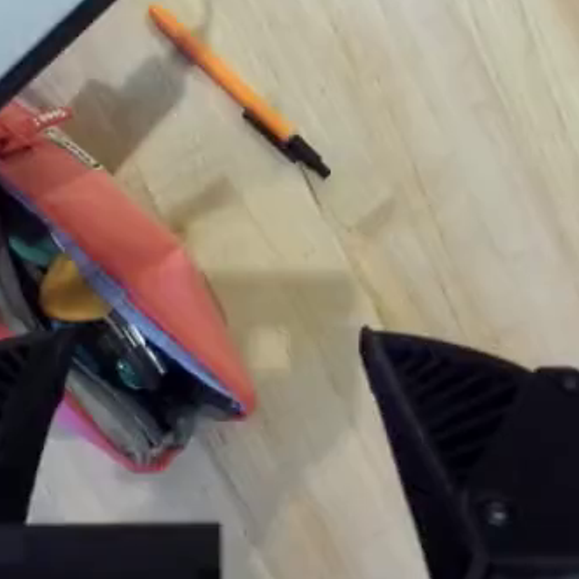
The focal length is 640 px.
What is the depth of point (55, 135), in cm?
34.7
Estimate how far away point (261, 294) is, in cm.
40.0
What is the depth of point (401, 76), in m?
0.40
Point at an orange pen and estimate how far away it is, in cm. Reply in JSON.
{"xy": [277, 128], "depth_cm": 38.7}
